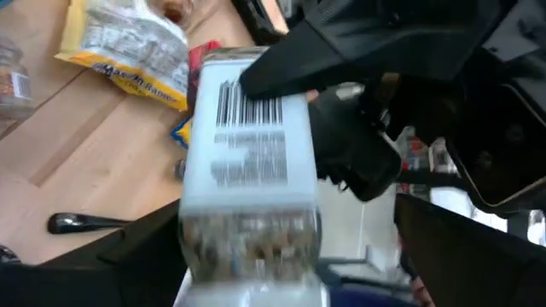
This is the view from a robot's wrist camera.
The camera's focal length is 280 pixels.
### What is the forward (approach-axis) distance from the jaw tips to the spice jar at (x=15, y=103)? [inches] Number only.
3.9

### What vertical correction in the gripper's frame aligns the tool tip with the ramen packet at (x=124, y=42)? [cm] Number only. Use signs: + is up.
+6.9

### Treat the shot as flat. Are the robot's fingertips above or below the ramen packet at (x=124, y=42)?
below

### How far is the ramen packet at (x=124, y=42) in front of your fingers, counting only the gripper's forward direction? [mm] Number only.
192

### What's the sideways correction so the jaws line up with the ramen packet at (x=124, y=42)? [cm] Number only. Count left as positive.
+15.8

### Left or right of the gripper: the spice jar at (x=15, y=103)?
left

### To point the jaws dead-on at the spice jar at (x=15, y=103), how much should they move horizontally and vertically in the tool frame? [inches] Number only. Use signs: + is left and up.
(+7.7, +0.9)

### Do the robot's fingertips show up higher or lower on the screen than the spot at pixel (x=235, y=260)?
higher

